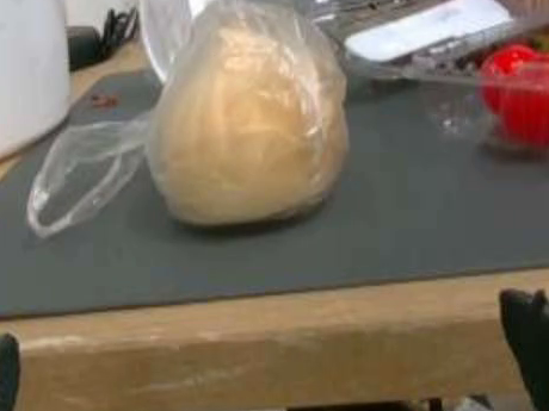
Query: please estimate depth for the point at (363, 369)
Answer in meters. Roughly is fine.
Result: 0.18 m
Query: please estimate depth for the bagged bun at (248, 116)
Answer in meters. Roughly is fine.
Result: 0.22 m
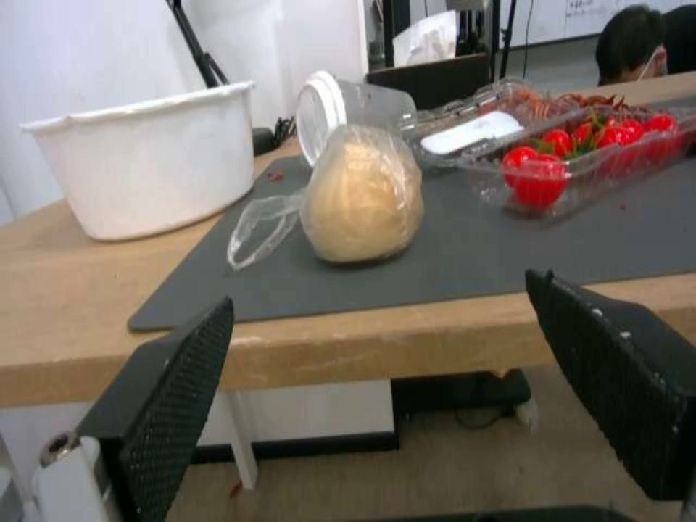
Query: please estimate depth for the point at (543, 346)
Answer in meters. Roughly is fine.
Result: 0.17 m
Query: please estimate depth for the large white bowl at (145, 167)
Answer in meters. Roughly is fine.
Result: 0.32 m
